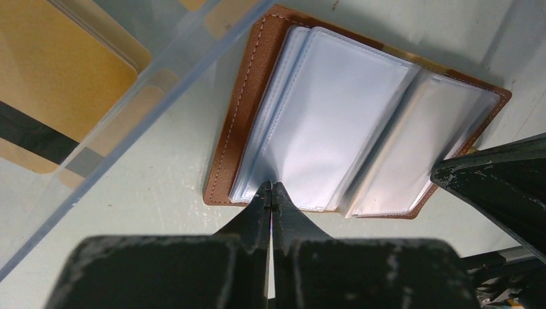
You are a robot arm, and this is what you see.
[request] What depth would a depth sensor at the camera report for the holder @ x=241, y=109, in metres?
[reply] 0.125 meters
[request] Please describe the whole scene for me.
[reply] An open brown wallet-like holder with clear plastic sleeves lies on a pale surface, with dark gripper parts reaching in from the bottom and a black object at the right. On the left, gold-coloured card-like items, with a black stripe visible, sit beyond a transparent strip or edge.
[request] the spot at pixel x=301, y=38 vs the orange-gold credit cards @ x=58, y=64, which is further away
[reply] The spot at pixel x=301, y=38
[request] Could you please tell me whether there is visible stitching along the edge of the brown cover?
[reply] Yes, there is.
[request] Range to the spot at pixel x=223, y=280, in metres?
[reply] 0.032 meters
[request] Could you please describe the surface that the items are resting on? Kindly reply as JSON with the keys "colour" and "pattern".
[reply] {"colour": "pale grey-white", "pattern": "mostly plain"}
